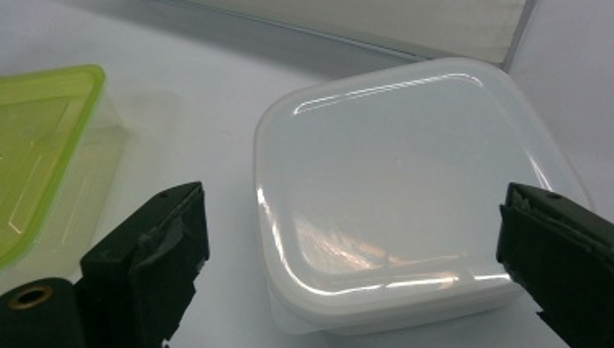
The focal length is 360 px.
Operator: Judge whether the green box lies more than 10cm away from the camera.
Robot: Yes.
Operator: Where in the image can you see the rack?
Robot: I don't see a rack.
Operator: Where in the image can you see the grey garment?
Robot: I can't tell, because I don't see any grey garment.
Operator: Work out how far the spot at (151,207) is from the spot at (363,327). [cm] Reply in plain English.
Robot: The actual distance between the spot at (151,207) and the spot at (363,327) is close to 13.0cm.
